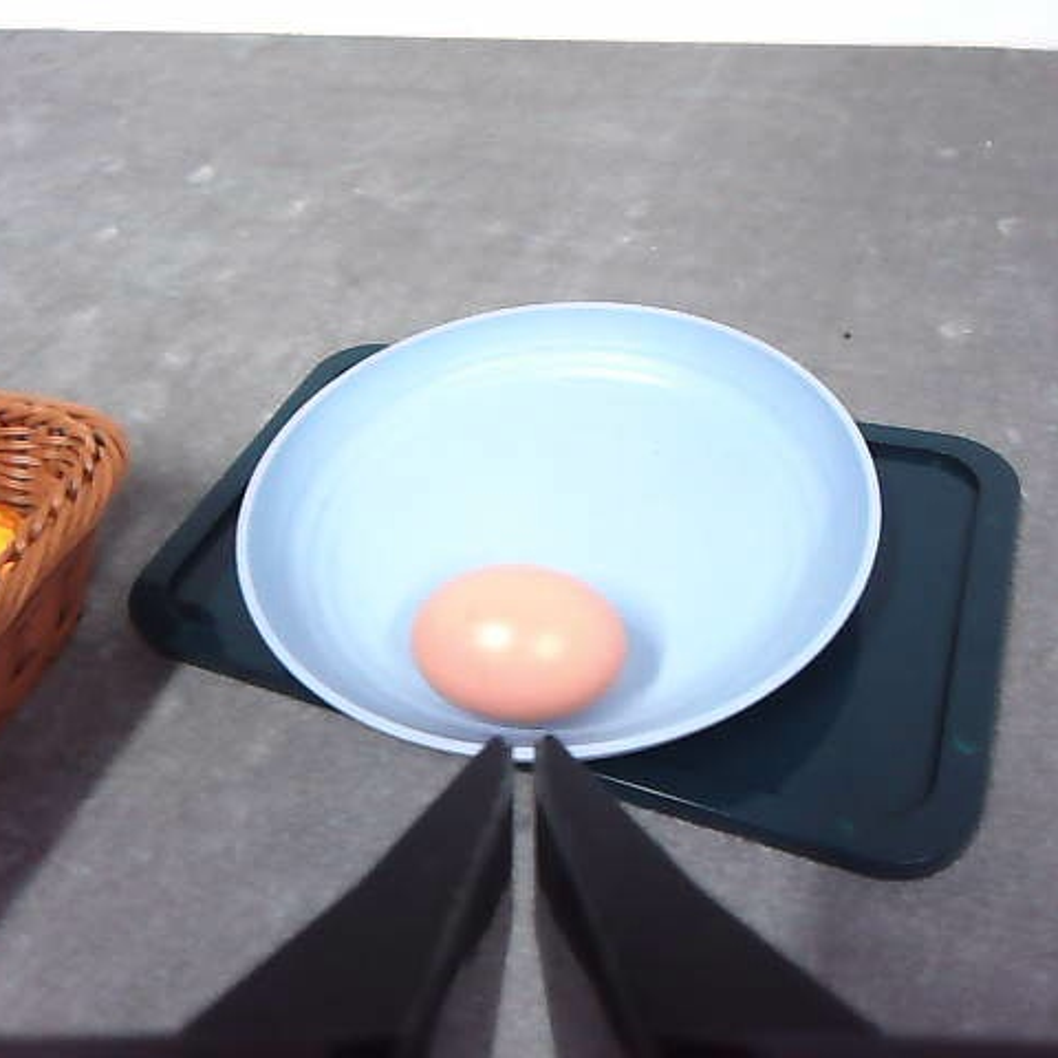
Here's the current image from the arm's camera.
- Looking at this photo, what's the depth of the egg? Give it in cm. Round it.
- 25 centimetres
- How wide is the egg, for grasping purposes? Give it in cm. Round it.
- 6 centimetres
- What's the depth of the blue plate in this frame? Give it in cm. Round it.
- 35 centimetres
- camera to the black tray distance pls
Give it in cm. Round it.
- 26 centimetres
